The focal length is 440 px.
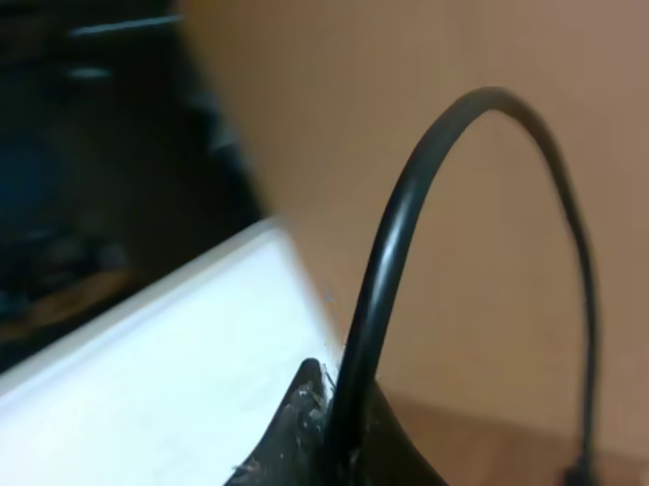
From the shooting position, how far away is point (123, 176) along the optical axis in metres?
1.47

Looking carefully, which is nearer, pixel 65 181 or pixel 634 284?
pixel 634 284

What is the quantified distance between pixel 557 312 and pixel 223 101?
1.982ft

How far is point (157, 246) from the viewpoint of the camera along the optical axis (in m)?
1.52

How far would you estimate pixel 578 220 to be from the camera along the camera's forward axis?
0.47 metres

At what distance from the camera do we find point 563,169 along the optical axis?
1.478 feet

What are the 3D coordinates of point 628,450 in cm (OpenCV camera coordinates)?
(39.6, 27.1, 57.0)

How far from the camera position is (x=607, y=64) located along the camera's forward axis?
38.3cm

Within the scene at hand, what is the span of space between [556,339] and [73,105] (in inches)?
59.23

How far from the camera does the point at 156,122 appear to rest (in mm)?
1514

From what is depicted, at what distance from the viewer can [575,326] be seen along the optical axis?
532 millimetres

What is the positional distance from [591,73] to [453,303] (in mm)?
351

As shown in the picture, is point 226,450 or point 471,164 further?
point 226,450

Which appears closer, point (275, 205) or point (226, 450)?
point (226, 450)

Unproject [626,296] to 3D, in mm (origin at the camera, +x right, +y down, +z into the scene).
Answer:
(328, 58, 474)

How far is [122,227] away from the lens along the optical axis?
4.835ft

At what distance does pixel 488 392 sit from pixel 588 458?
0.15 m
